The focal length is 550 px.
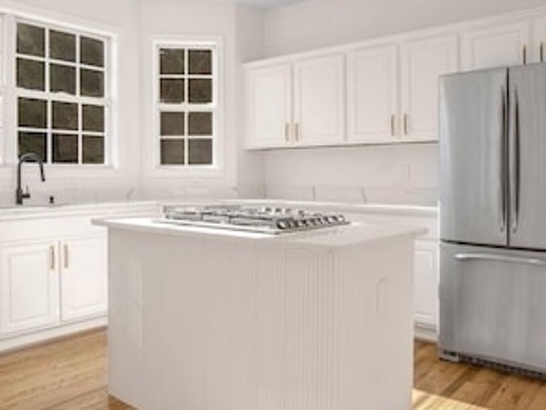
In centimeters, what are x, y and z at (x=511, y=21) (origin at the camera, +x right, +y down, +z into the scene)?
(153, -119, 351)

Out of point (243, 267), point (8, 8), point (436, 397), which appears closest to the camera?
point (243, 267)

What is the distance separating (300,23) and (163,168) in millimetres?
1898

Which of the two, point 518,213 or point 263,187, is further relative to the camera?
point 263,187

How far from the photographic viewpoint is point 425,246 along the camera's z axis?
3.72 metres

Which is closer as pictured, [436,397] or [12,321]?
[436,397]

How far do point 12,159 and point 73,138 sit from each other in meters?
0.60

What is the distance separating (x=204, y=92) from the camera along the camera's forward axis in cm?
514

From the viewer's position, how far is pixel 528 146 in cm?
306

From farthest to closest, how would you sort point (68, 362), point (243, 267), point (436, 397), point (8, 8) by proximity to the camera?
1. point (8, 8)
2. point (68, 362)
3. point (436, 397)
4. point (243, 267)

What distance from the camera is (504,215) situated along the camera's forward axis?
10.4 ft

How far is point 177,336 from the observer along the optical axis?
248cm

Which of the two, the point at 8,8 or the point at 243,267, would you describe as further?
the point at 8,8

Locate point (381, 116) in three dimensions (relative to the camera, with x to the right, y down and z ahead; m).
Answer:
(0.83, -0.69, 4.23)

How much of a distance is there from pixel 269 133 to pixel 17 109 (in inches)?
82.7

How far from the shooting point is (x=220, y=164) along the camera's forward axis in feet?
16.7

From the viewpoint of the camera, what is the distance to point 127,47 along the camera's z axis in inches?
193

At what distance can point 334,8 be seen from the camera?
490cm

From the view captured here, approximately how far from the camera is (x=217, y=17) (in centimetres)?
506

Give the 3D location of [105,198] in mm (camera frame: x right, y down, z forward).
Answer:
(-1478, -67, 4778)

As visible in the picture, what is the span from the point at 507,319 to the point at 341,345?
64.9 inches

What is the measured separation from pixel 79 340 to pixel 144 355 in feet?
4.74

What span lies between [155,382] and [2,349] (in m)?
1.53
